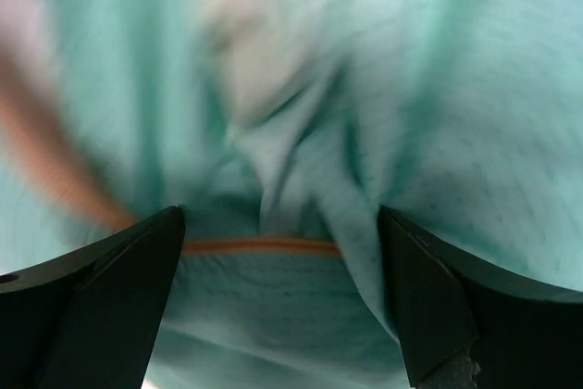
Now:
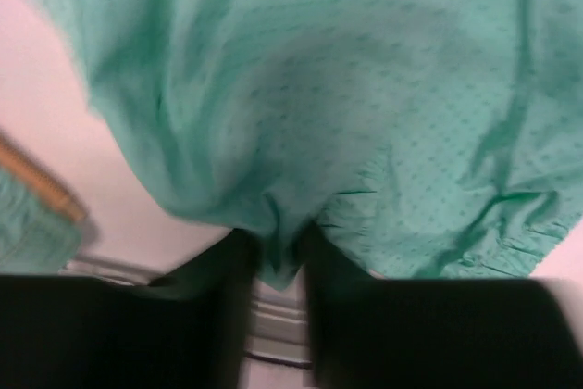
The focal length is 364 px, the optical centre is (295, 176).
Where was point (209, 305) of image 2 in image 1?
on the gripper
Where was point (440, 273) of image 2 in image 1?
out of view
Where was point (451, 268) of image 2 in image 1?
out of view
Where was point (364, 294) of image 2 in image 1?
on the gripper
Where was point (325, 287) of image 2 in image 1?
on the gripper
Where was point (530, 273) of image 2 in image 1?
out of view
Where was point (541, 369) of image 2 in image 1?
on the gripper
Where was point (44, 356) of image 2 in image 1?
on the gripper
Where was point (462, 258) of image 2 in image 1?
out of view
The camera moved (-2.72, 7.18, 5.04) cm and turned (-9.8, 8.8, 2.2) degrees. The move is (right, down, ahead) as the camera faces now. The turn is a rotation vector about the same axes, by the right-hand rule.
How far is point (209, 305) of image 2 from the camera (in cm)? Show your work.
In image 1: it moves with the camera, so can't triangulate
Depth by eye ≈ 6.1 cm
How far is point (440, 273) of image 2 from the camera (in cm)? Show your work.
In image 1: out of view, so can't triangulate
Depth by eye ≈ 17.3 cm
